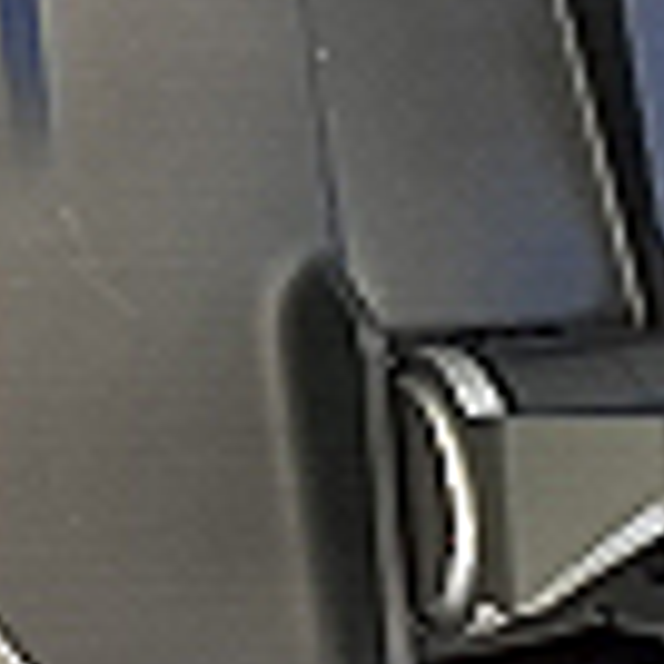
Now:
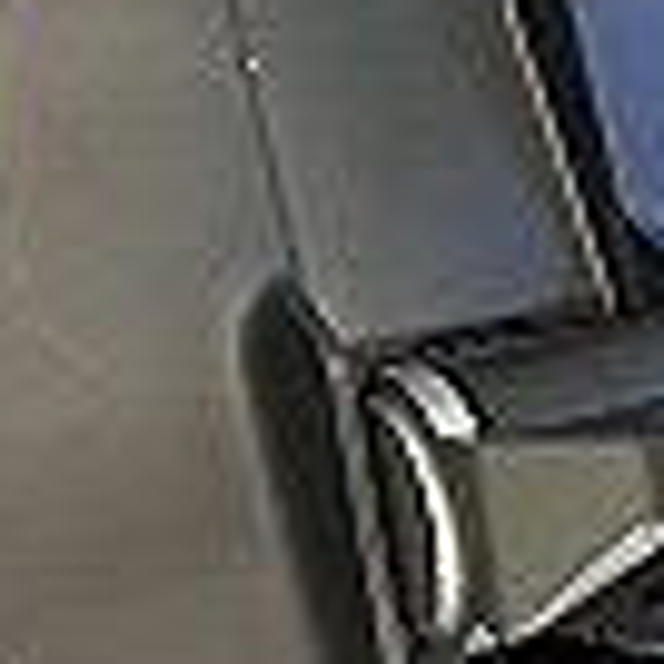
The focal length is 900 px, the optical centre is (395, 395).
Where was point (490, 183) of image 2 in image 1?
[534, 191]
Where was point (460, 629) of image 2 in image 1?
[466, 607]
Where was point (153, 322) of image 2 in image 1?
[198, 283]
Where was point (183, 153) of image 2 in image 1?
[243, 126]
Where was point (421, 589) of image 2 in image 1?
[430, 563]
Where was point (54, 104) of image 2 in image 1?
[127, 67]
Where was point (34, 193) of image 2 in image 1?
[99, 148]
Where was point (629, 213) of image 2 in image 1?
out of view
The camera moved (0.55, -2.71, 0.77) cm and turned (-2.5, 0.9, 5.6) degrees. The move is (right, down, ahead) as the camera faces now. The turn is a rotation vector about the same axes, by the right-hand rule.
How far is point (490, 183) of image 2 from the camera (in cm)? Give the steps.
Same point in image 1: (534, 191)
Lens distortion: small
Without the rotation = (534, 191) rotated by (2.5, -0.9, -5.6) degrees = (498, 138)
Parallax in y = 138 - 183 = -45 px
Pixels from centre = 138 - 395 = -257 px
Depth = (focal length * move down - pixels from centre * move ahead) / parallax = (900 * (-2.71) - (-257) * 0.77) / (-45) = (-2439 - (-197.89)) / (-45) = -2241.11 / (-45) = 49.8 cm
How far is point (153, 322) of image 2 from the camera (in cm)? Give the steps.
Same point in image 1: (198, 283)
Lens distortion: small
Without the rotation = (198, 283) rotated by (2.5, -0.9, -5.6) degrees = (170, 263)
Parallax in y = 263 - 322 = -59 px
Pixels from centre = 263 - 395 = -132 px
Depth = (focal length * move down - pixels from centre * move ahead) / parallax = (900 * (-2.71) - (-132) * 0.77) / (-59) = (-2439 - (-101.64)) / (-59) = -2337.36 / (-59) = 39.6 cm
